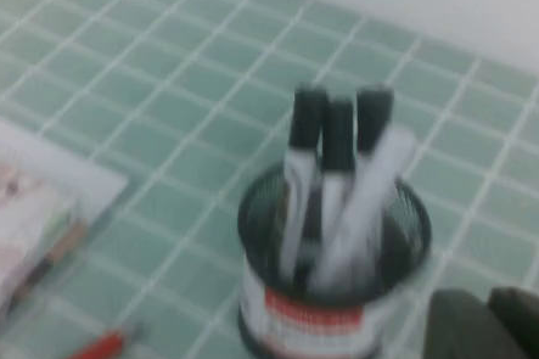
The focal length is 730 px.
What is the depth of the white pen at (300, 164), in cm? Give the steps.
True size ~ 9.5 cm
Opposite edges: (282, 279), (312, 89)
Apparent size = sqrt((312 - 282)**2 + (279 - 89)**2) = 192 px
Depth = focal length * true size / apparent size = 730 * 9.5 / 192 = 36.1 cm
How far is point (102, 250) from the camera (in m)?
0.473
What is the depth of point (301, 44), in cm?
59.7
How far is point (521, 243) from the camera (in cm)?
48.1
